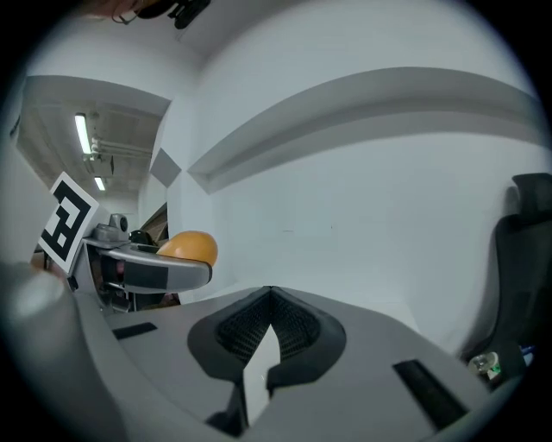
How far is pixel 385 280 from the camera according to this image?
0.336m

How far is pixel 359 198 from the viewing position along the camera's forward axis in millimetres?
382

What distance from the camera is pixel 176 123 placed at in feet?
2.069

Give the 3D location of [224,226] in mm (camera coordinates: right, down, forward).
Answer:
(-302, 30, 739)

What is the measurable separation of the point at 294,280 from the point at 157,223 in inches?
100.09

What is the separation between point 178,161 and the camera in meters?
0.668

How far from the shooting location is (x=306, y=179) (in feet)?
1.558

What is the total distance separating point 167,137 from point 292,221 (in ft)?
3.021

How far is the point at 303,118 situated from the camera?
1.414 ft

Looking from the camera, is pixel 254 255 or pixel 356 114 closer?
pixel 356 114

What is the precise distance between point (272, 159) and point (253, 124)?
6.60 inches

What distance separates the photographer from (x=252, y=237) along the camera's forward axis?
0.628 meters

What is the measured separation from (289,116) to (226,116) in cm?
30.0

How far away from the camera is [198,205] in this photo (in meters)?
0.766

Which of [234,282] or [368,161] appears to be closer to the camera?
[368,161]

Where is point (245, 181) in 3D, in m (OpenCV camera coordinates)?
(-0.155, -0.203, 0.640)

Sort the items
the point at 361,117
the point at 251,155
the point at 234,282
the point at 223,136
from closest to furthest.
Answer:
1. the point at 361,117
2. the point at 223,136
3. the point at 251,155
4. the point at 234,282
